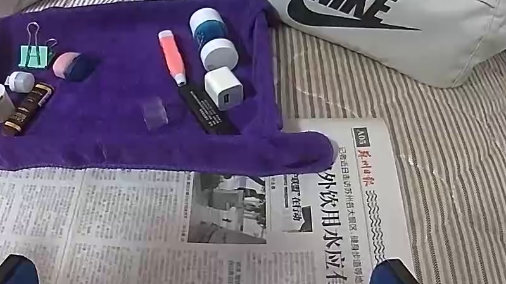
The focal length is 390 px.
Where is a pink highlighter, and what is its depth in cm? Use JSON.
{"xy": [172, 57], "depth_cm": 39.6}
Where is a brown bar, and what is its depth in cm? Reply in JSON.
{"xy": [26, 111], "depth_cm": 36.9}
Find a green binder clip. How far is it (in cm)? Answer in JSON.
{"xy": [33, 55], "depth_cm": 41.8}
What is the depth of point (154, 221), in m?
0.305
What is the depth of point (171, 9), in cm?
43.0
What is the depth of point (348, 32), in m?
0.385
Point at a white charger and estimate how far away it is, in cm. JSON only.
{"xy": [223, 90], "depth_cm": 34.4}
